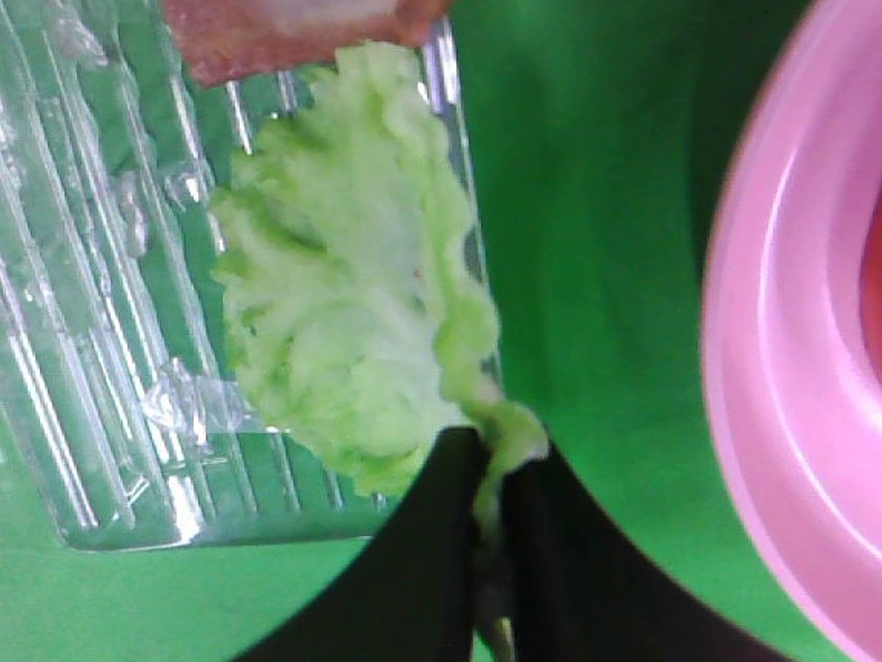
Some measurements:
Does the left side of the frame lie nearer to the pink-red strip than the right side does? Yes
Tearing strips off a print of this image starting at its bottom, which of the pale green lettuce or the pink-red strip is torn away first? The pale green lettuce
